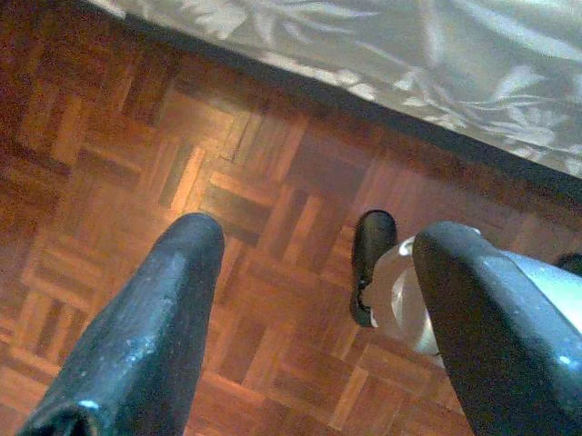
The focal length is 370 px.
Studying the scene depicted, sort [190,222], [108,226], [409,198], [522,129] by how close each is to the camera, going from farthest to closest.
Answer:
1. [108,226]
2. [409,198]
3. [522,129]
4. [190,222]

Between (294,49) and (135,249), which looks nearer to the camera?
(294,49)

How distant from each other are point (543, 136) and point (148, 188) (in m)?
0.65

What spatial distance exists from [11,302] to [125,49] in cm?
60.1

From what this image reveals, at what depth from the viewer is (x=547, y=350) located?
0.185 feet

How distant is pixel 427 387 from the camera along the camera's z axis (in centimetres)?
68.3

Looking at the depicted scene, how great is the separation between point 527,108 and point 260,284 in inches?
20.31

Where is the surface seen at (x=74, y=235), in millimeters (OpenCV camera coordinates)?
(-456, 38, 758)

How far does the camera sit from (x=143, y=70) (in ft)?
2.32

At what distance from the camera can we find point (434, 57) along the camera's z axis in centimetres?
31.9

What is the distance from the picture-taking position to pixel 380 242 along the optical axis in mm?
619

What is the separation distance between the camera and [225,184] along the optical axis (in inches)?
27.64

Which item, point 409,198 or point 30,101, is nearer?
point 409,198

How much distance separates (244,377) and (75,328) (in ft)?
1.23

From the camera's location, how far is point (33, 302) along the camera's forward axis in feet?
2.59

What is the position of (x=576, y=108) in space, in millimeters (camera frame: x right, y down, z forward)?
(252, -97, 323)

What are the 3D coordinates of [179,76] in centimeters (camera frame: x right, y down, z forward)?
(-21.7, -26.9, 69.7)

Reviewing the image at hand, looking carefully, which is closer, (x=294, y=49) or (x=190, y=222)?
(x=190, y=222)

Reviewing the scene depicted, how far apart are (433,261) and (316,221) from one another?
1.927 ft

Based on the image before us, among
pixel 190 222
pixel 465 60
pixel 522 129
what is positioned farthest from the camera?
pixel 522 129

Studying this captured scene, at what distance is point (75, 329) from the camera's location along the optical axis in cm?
77.1

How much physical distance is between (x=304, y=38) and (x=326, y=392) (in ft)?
2.05

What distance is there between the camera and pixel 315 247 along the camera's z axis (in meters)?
0.69
